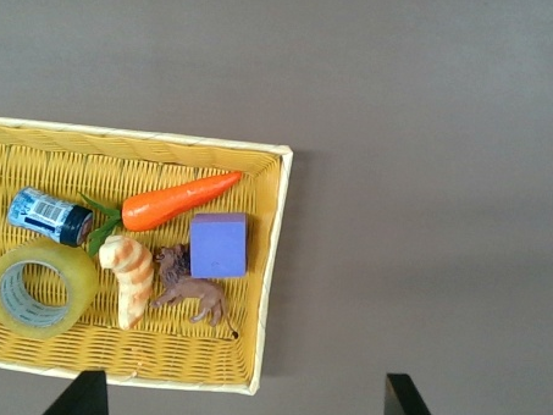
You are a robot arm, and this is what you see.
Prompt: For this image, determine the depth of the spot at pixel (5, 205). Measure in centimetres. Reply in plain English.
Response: The spot at pixel (5, 205) is at a depth of 56.7 cm.

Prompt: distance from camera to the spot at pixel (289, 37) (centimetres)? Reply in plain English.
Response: The estimated depth of the spot at pixel (289, 37) from the camera is 53.3 cm.

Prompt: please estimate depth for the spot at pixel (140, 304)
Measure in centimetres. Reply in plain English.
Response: The camera is separated from the spot at pixel (140, 304) by 55.3 cm.

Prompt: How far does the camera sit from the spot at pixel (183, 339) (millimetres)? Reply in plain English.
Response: The spot at pixel (183, 339) is at a depth of 596 mm.

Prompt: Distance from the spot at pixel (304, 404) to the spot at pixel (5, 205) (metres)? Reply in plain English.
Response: The estimated distance from the spot at pixel (304, 404) to the spot at pixel (5, 205) is 0.453 m.

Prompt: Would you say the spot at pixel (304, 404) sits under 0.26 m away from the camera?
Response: no

